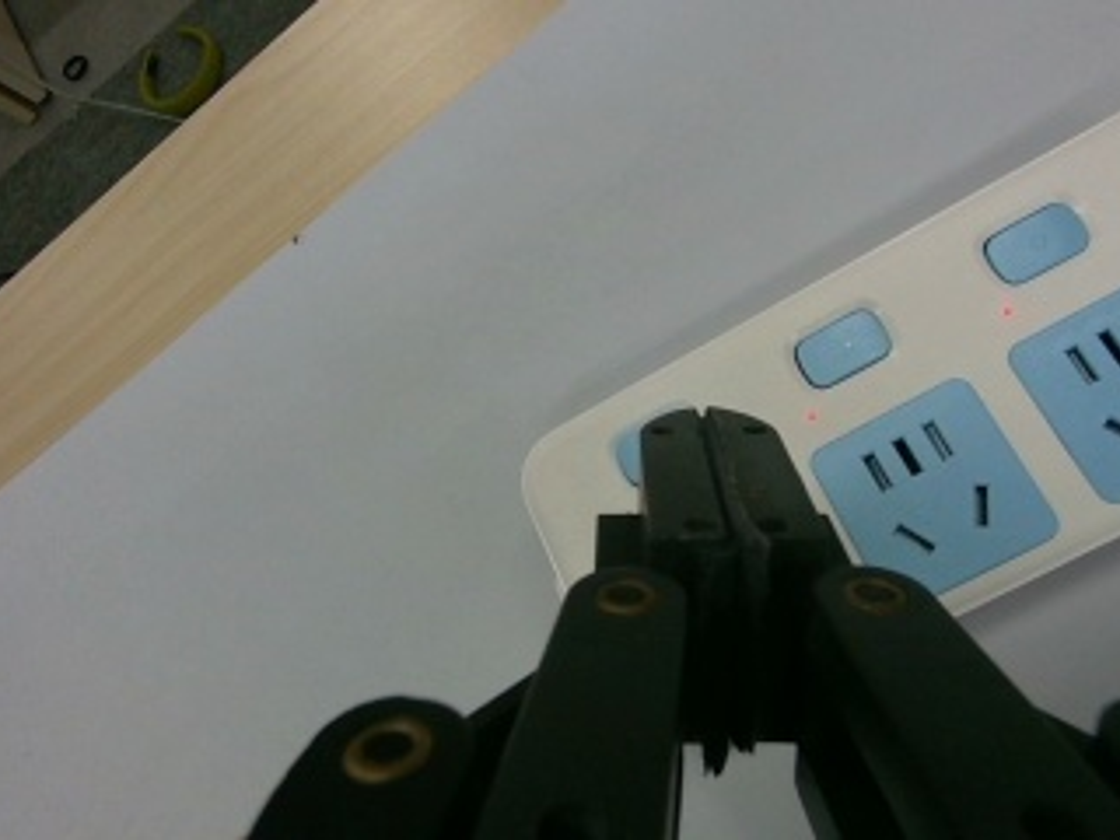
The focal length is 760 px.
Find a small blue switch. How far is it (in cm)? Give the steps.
Pixel: (1044, 236)
Endpoints: (992, 268), (1078, 221)
Size in pixels = √((1078 - 992)² + (268 - 221)²) = 98 px
True size ≈ 1.8 cm
Distance = focal length · true size / size in pixels = 760 · 1.8 / 98 = 14.0 cm
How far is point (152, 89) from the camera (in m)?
1.38
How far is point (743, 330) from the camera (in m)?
0.16
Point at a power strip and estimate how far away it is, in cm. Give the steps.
Pixel: (1097, 341)
Endpoints: (892, 242), (1054, 564)
Size in pixels = √((1054 - 892)² + (564 - 242)²) = 360 px
True size ≈ 6.9 cm
Distance = focal length · true size / size in pixels = 760 · 6.9 / 360 = 14.6 cm
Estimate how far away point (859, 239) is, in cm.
18.8
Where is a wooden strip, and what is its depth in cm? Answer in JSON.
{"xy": [369, 64], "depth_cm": 27.5}
